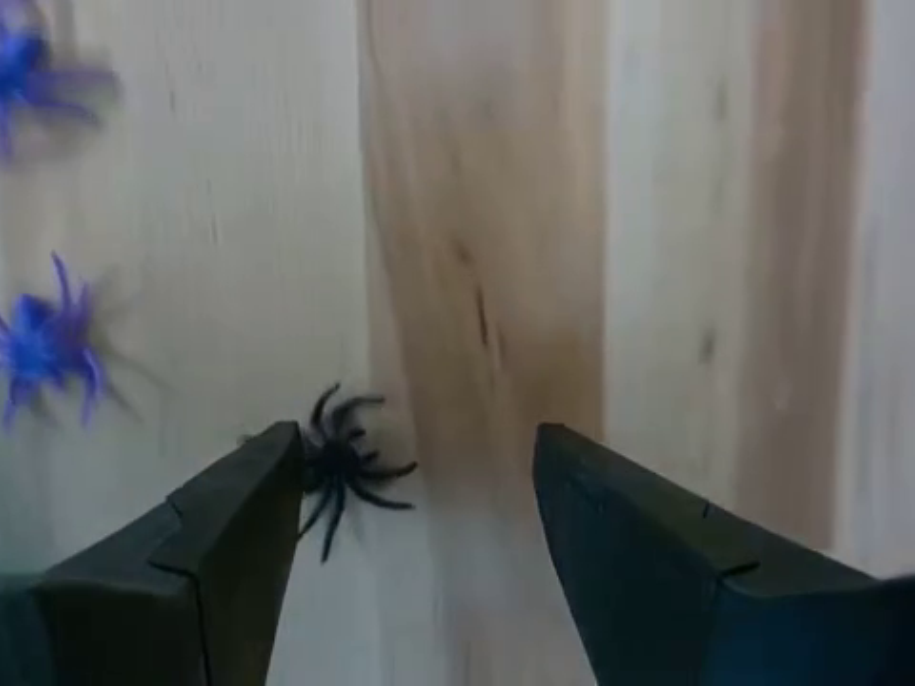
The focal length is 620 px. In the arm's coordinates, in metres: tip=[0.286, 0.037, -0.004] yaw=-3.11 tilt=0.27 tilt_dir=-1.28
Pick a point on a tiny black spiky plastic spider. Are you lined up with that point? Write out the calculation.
Tiny black spiky plastic spider: pixel (345, 469)
Where the gripper would land: (426, 444)
Error right in the image ≈ -0.015 m
Error up in the image ≈ -0.005 m
Image right, in the arm's axes = (cos(yaw), sin(yaw)) = (cos(-3.11), sin(-3.11)) = (-1.000, -0.032)
Image up, in the arm's axes = (-sin(yaw), cos(yaw)) = (0.032, -1.000)
Move = error right × image right + error up × image up = -0.015 × (-1.000, -0.032) + (-0.005) × (0.032, -1.000) = (0.015, 0.005) m
Target = tip + move = (0.286, 0.037) + (0.015, 0.005) = (0.301, 0.042) m
Distance to move = √(0.015² + 0.005²) = 0.016 m
Lined up (within 0.02 m)? 0.016 < 0.02, so yes
